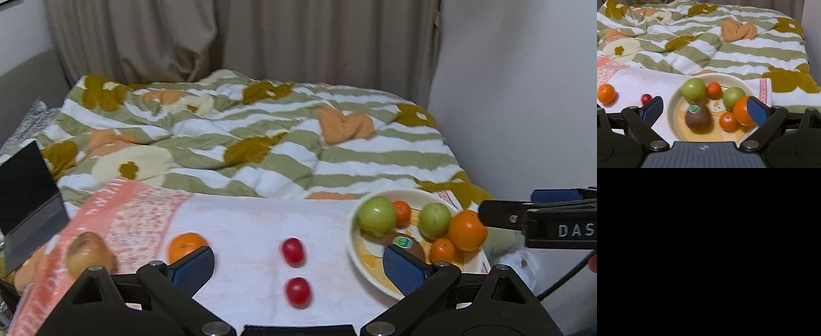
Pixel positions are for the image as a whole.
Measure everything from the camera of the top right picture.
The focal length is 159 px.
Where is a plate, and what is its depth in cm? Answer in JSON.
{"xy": [735, 79], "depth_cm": 36.7}
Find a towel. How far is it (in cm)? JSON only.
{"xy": [651, 83], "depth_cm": 42.7}
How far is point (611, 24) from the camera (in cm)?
108.3
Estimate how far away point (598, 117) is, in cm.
7.3
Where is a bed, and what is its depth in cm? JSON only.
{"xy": [723, 50], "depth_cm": 83.4}
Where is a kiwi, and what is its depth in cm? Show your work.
Position in the image: (697, 118)
Edge pixels: (685, 122), (710, 112)
Apparent size = √((710 − 685)² + (122 − 112)²) = 27 px
Physical size ≈ 5.3 cm
Depth = focal length × physical size ÷ apparent size = 159 × 5.3 ÷ 27 = 31.2 cm
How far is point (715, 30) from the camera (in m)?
0.86
